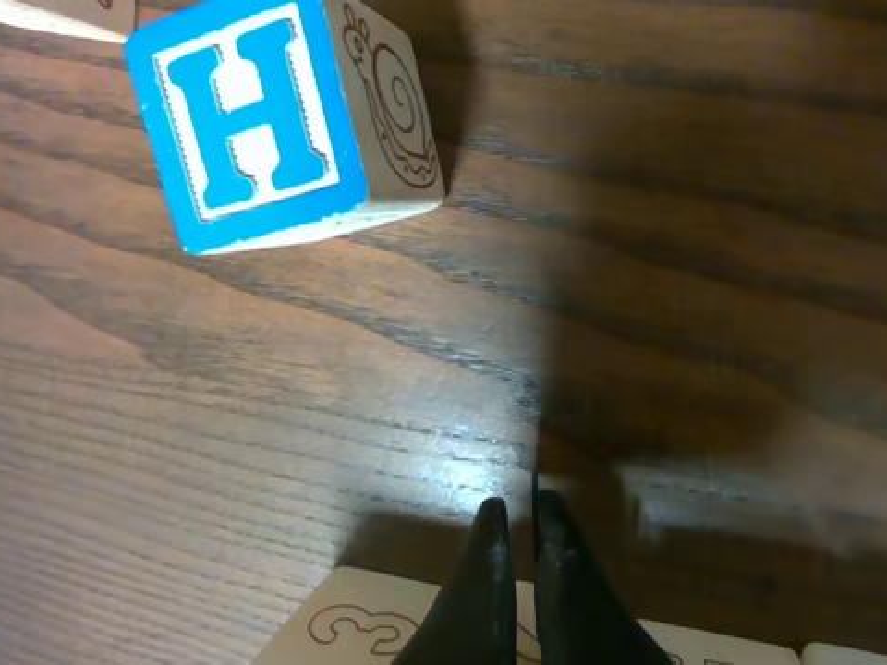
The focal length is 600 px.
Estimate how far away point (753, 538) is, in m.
0.101
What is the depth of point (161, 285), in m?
0.121
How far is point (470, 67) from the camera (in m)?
0.098
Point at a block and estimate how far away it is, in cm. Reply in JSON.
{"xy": [279, 93], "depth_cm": 7.5}
